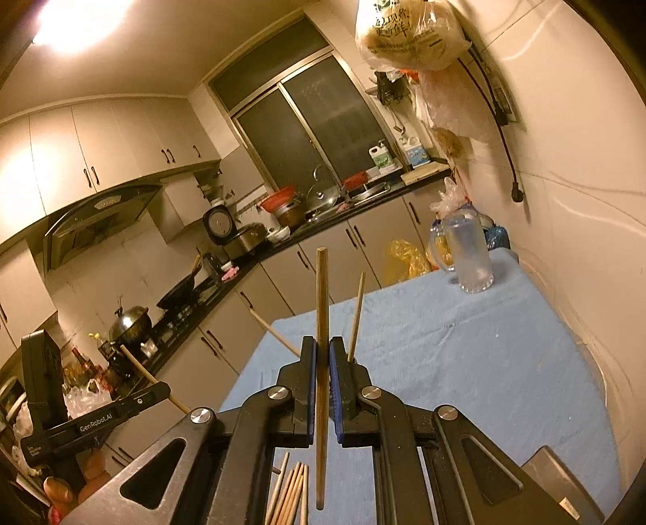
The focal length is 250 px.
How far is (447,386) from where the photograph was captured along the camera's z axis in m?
0.297

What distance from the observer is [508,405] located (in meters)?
0.211

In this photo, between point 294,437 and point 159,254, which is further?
point 159,254

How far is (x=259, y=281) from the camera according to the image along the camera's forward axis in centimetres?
172.2

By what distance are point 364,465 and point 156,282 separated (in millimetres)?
1760

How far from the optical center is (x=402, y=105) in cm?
135.5

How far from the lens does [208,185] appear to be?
200.5 centimetres

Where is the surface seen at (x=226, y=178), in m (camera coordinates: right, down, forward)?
(-0.856, -0.934, 2.068)

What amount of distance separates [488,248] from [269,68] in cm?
219.3

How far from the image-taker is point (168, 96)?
1.490 metres

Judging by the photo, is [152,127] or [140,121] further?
[152,127]

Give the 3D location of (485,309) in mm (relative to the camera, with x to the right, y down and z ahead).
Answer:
(302, 56, 371)

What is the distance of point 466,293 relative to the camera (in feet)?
1.432

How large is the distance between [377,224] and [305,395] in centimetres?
145.5

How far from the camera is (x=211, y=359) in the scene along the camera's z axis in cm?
115.8

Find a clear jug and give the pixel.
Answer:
(468, 259)

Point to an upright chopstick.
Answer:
[321,307]

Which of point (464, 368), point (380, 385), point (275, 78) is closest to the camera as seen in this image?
point (464, 368)

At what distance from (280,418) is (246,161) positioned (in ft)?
7.435
